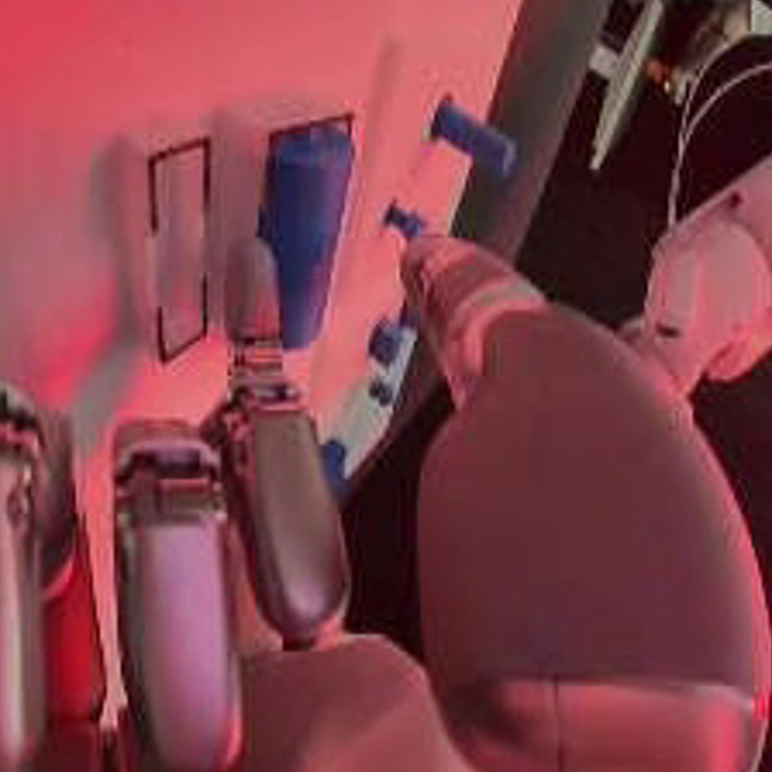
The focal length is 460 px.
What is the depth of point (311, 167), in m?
0.13
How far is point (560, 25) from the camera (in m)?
0.37
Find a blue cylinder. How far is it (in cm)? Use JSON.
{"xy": [311, 170], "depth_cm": 12.8}
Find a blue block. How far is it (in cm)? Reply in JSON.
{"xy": [487, 149], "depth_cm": 21.7}
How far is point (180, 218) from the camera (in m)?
0.12
